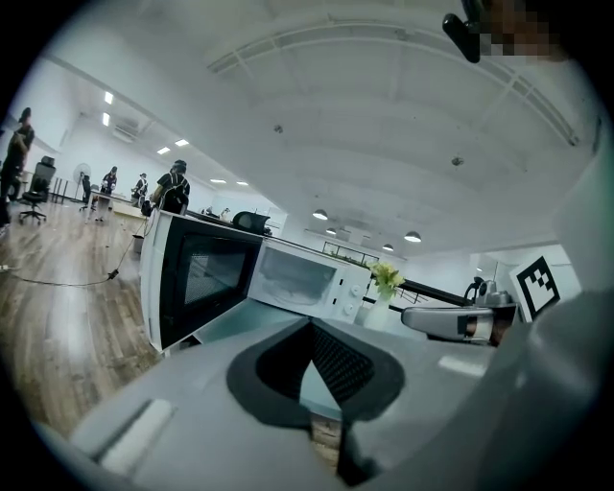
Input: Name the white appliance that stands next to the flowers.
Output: A microwave.
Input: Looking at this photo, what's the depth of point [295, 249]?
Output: Around 19.9 inches
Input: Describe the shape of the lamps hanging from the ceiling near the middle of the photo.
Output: They are round and shaped like shallow domes.
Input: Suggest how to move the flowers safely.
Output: Grip the vase, keeping it upright.
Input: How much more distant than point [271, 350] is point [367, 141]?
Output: Around 86.7 inches
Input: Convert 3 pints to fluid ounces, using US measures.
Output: Three US pints is 48 US fluid ounces.
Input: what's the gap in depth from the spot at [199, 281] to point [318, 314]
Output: Around 10.3 inches
